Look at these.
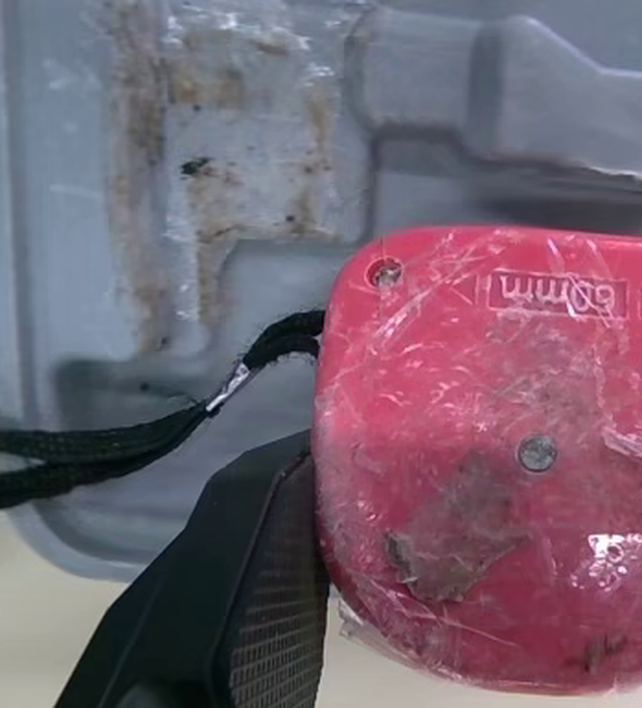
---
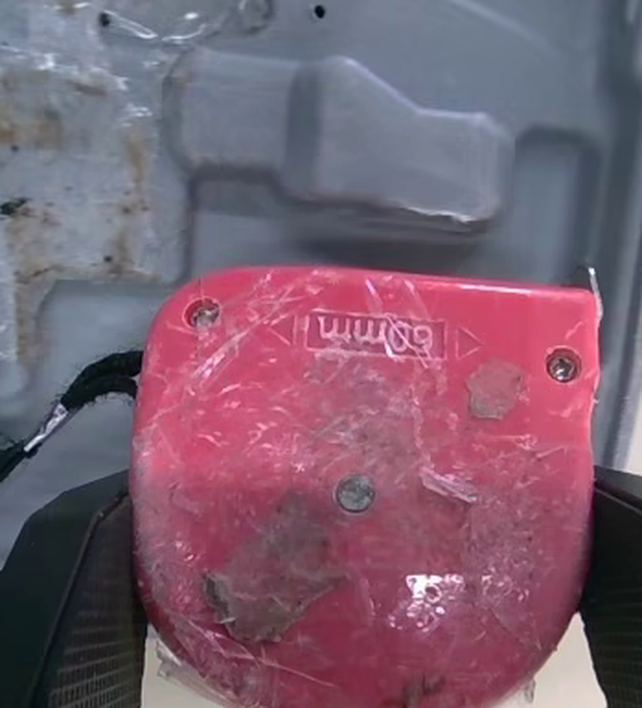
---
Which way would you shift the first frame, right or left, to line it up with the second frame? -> left
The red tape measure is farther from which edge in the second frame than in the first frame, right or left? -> right
